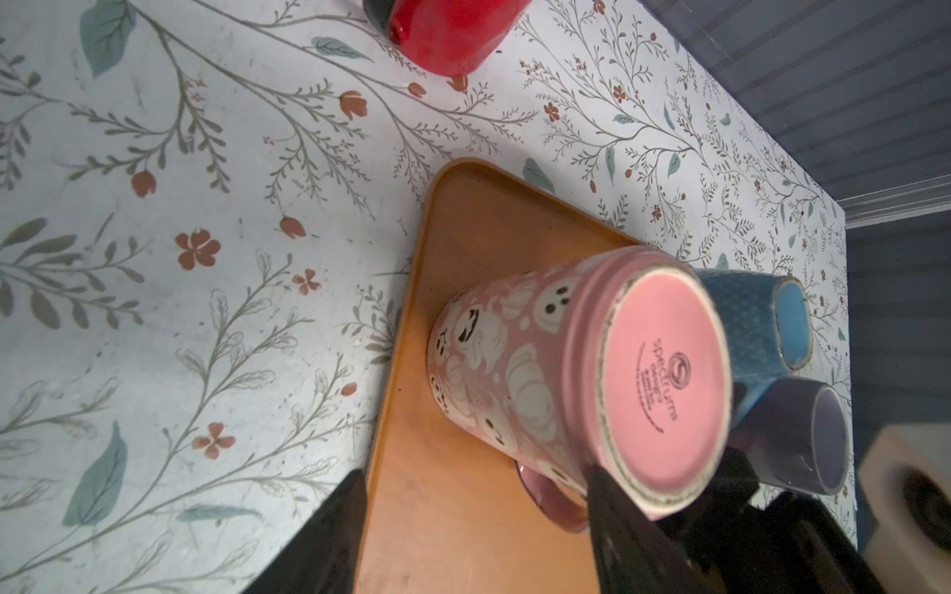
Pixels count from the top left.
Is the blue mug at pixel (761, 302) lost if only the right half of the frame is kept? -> no
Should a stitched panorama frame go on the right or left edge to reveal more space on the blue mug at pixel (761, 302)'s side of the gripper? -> right
